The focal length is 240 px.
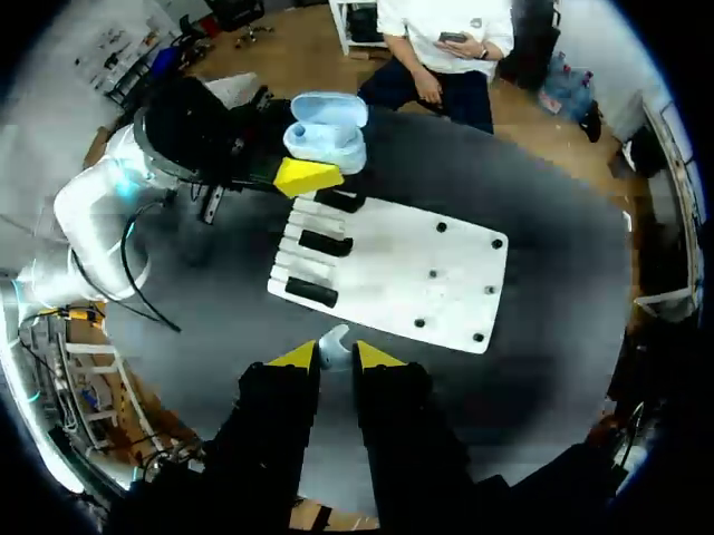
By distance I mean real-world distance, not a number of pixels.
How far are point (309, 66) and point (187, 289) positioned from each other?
1.945m

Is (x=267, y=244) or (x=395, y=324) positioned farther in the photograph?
(x=267, y=244)

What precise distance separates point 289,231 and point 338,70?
5.688 ft

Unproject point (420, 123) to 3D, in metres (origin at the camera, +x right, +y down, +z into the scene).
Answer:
(0.123, -0.222, 0.324)

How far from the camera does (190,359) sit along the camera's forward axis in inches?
12.32

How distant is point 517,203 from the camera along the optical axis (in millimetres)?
274

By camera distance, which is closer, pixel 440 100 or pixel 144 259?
pixel 144 259

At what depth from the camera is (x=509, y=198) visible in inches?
10.93

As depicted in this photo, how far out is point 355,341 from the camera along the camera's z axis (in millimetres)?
279

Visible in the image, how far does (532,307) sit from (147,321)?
670mm

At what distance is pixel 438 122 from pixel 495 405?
440 mm

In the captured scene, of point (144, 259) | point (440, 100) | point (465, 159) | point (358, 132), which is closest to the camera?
point (358, 132)

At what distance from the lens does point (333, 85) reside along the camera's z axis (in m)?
1.326

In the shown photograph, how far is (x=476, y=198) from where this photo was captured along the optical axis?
286 mm

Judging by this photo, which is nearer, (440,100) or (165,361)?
(165,361)

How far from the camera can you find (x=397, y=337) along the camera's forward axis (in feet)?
0.891

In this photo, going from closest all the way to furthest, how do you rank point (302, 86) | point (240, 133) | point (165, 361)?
1. point (240, 133)
2. point (165, 361)
3. point (302, 86)

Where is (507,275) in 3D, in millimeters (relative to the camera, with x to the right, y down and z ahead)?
(216, 21, 260)

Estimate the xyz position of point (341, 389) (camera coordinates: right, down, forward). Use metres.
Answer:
(-0.003, 0.167, 0.271)

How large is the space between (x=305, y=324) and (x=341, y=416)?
136 mm

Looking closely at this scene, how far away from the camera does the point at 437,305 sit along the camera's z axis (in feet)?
0.867

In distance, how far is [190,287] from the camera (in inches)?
13.17
